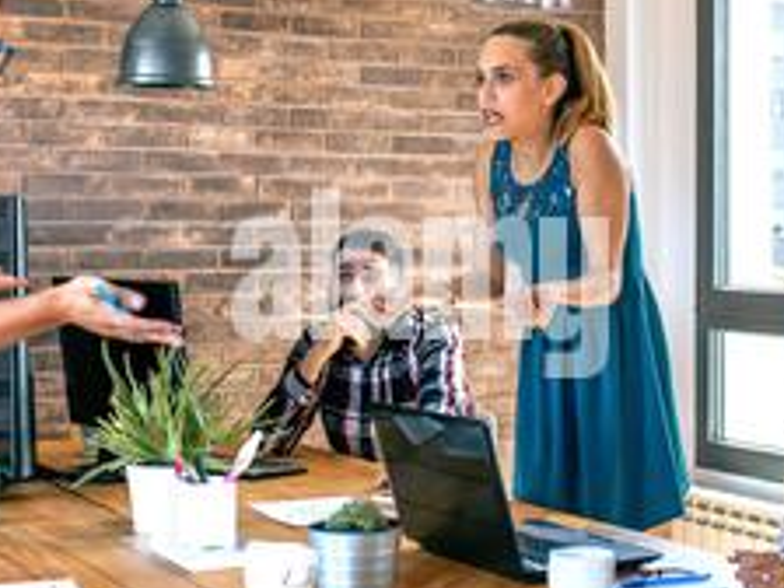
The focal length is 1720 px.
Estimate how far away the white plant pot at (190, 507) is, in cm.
269.5
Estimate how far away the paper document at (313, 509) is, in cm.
313.9
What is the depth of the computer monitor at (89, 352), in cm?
386.7
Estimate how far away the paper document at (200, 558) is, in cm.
265.4
